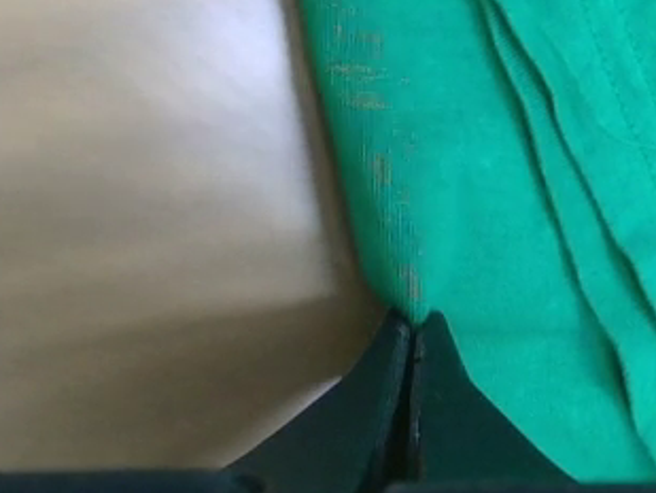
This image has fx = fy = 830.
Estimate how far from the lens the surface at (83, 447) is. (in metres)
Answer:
about 0.138 m
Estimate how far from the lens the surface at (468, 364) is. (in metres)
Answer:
about 0.160 m
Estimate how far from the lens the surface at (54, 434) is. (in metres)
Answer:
about 0.136 m
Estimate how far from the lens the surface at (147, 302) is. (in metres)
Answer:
about 0.137 m
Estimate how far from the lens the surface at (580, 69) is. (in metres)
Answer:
about 0.155 m
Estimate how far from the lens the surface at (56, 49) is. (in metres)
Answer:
about 0.123 m
